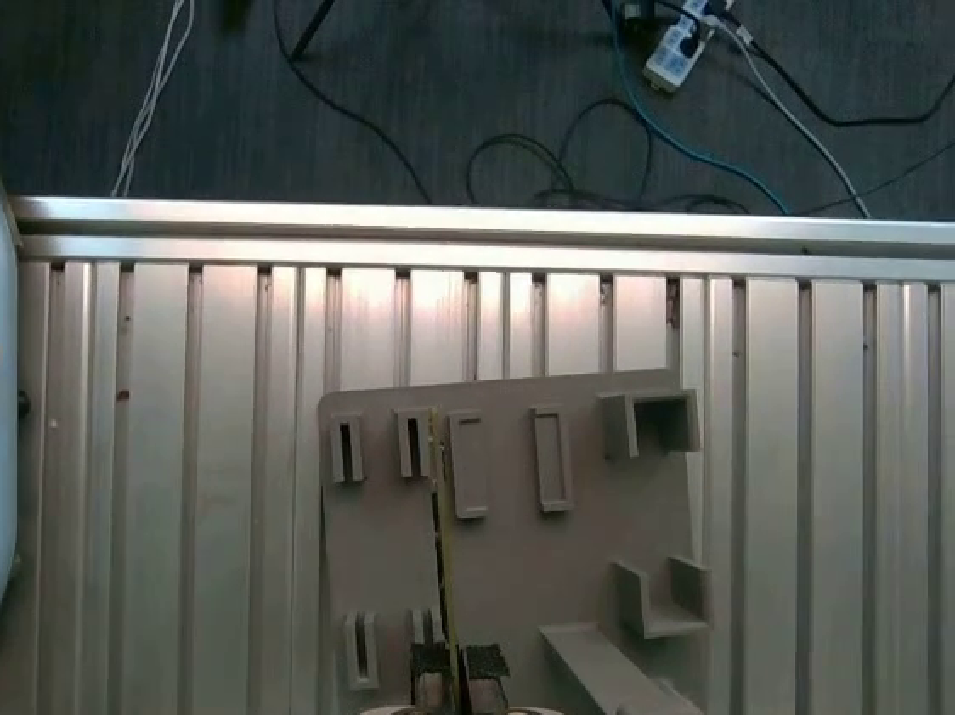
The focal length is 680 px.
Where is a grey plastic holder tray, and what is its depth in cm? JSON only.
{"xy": [575, 573], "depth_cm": 37.9}
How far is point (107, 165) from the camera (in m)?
1.225
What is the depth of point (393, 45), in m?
1.245
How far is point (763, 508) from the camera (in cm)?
39.1
